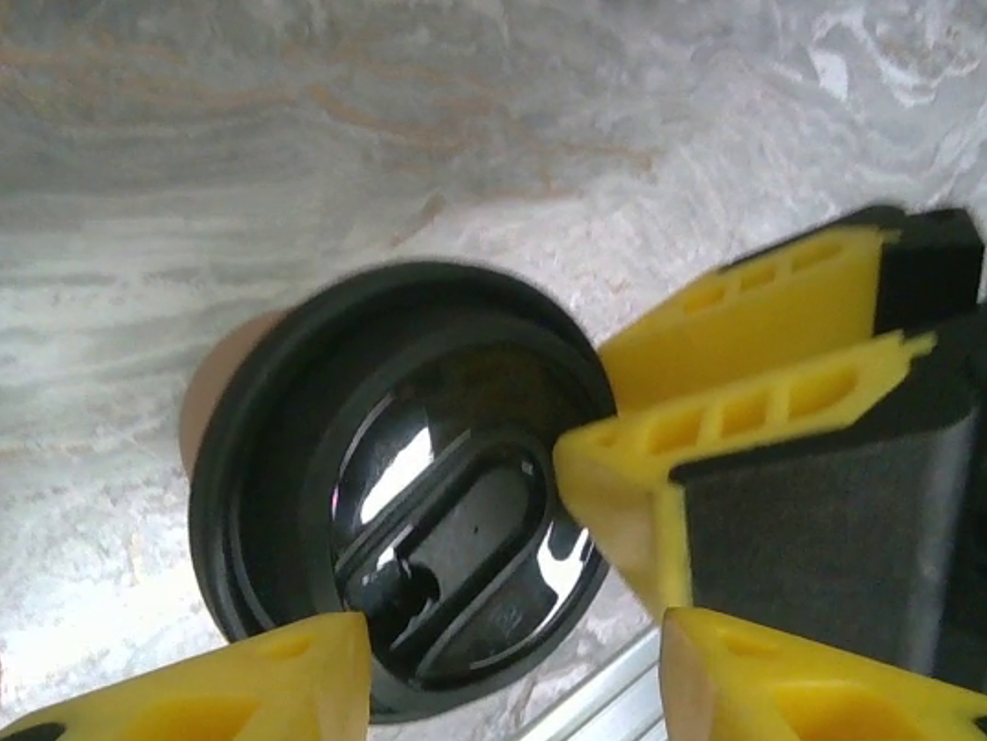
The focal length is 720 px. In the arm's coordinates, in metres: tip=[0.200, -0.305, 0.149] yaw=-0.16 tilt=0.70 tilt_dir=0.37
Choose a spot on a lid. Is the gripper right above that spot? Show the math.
Lid: pixel (375, 469)
Going straight down, the gripper lands at: (400, 575)
Error right in the picture ≈ -0.004 m
Error up in the picture ≈ 0.018 m
Picture right, in the arm's axes = (cos(yaw), sin(yaw)) = (cos(-0.16), sin(-0.16)) = (0.987, -0.159)
Picture up, in the arm's axes = (-sin(yaw), cos(yaw)) = (0.159, 0.987)
Move = error right × picture right + error up × picture up = -0.004 × (0.987, -0.159) + 0.018 × (0.159, 0.987) = (-0.001, 0.018) m
Goal = tip + move = (0.200, -0.305) + (-0.001, 0.018) = (0.199, -0.287) m
Distance to move = √((-0.001)² + 0.018²) = 0.018 m
Lined up (within 0.02 m)? 0.018 < 0.02, so yes
